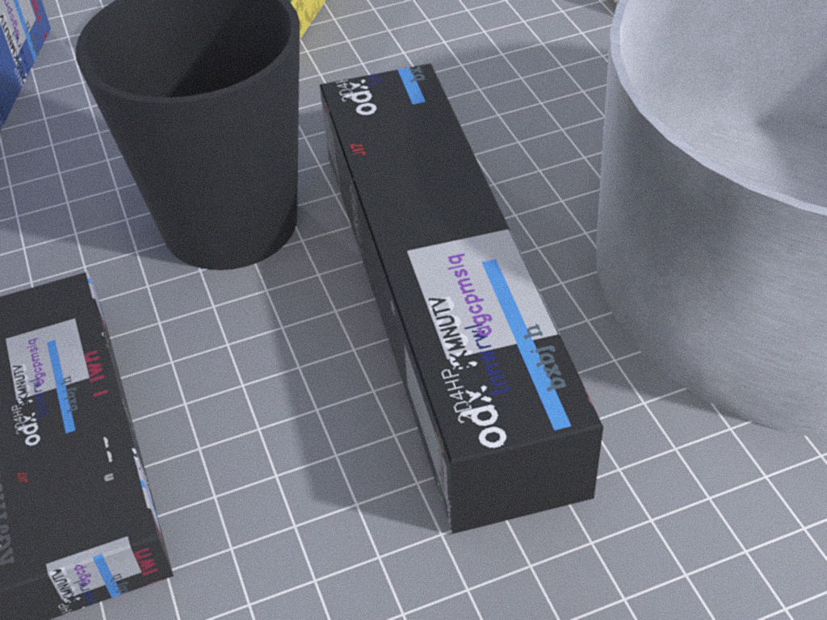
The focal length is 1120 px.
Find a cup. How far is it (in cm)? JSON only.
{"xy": [207, 142], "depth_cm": 37.3}
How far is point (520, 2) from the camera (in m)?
0.547
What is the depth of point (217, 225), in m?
0.407
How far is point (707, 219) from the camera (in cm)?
32.4
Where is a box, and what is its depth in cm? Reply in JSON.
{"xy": [459, 305], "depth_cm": 35.7}
